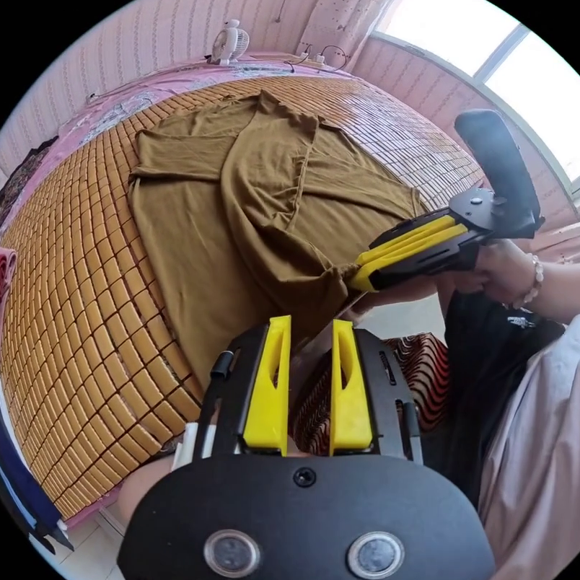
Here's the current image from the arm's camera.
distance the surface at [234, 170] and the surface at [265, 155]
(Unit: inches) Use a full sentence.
Going straight from the surface at [234, 170] to the surface at [265, 155] covers 2.8 inches.
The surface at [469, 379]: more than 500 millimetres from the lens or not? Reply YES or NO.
NO
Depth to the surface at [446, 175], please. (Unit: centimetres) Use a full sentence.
The distance between the lens and the surface at [446, 175] is 45.8 centimetres.
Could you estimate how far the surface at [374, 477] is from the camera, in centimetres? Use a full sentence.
The depth of the surface at [374, 477] is 3.6 centimetres.
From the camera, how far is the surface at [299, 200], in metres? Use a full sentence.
Relative to the camera, the surface at [299, 200] sits at a depth of 0.296 metres.
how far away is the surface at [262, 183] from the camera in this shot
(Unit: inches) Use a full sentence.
Measured from the camera, the surface at [262, 183] is 12.0 inches away.
